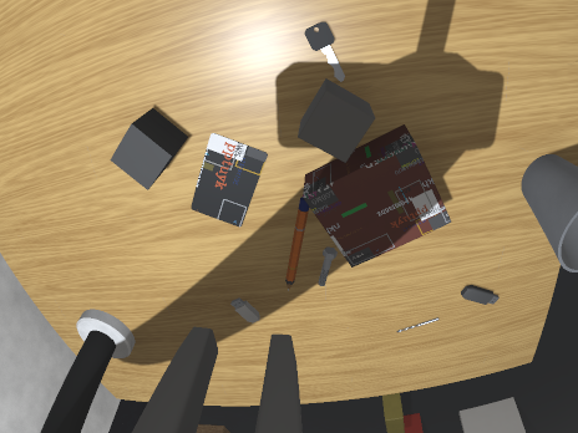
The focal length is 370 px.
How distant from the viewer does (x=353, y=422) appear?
223.4cm

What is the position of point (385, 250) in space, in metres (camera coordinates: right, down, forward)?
(0.084, 0.031, 0.320)

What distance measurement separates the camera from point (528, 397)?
6.833 feet

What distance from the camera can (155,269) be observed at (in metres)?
0.415

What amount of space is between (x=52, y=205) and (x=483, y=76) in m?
0.469

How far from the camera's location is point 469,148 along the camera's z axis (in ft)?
0.996

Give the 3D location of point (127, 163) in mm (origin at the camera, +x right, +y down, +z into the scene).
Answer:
(-137, -42, 294)

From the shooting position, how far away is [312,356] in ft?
1.571

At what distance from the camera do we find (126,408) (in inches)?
69.98

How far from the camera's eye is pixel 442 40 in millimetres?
255

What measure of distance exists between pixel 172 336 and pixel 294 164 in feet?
1.021

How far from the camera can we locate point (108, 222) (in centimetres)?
38.5

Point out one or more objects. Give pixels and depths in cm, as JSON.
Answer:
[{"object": "block", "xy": [335, 121], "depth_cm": 26.1}, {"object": "bolt", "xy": [326, 264], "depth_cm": 37.4}, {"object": "card", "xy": [227, 179], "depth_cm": 34.1}, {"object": "box", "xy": [376, 197], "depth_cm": 29.1}, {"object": "key", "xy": [324, 44], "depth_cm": 26.5}, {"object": "pencil", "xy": [297, 242], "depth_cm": 36.3}]
